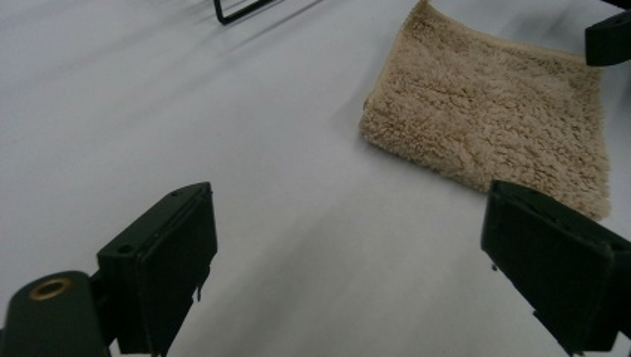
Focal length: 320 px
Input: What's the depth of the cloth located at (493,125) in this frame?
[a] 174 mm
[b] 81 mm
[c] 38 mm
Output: a
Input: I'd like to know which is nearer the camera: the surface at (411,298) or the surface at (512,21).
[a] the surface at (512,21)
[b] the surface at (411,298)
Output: b
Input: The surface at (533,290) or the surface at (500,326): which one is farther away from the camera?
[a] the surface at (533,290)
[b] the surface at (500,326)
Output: b
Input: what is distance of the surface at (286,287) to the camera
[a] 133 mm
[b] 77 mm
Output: a
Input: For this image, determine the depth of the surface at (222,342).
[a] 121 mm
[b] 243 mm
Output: a
